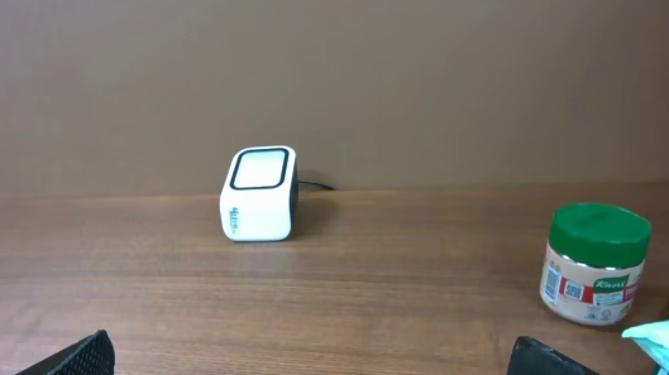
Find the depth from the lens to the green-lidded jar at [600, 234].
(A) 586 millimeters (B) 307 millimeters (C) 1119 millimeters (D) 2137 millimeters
B

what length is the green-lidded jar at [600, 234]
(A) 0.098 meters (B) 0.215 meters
A

